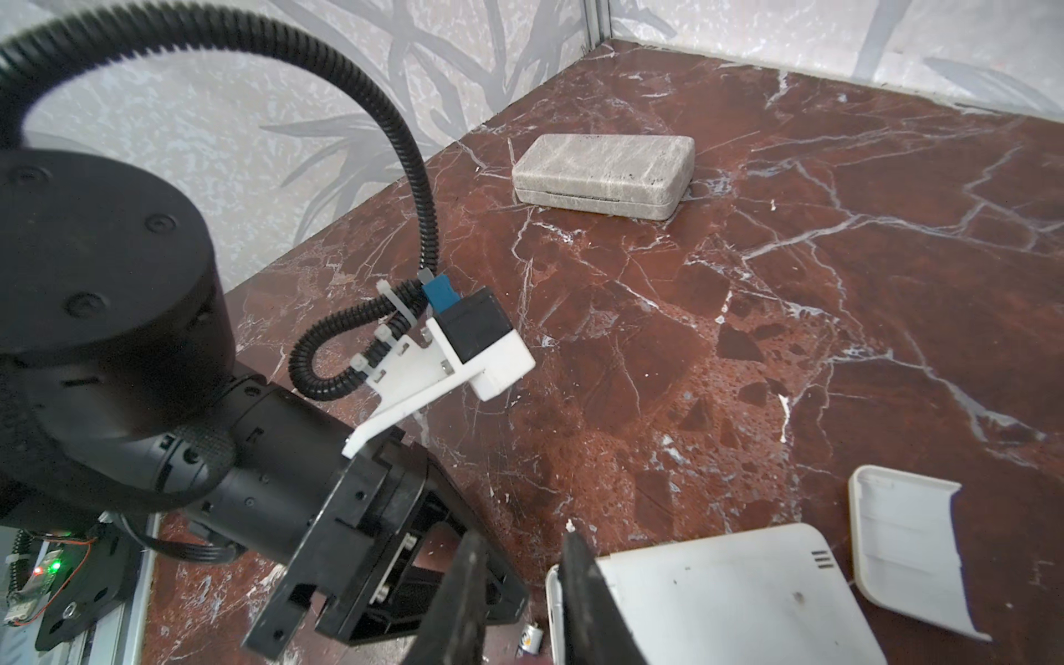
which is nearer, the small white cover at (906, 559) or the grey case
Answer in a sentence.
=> The small white cover is nearer.
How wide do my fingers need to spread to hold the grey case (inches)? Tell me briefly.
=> Probably around 2.9 inches.
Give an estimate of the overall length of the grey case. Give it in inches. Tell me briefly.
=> close to 6.5 inches
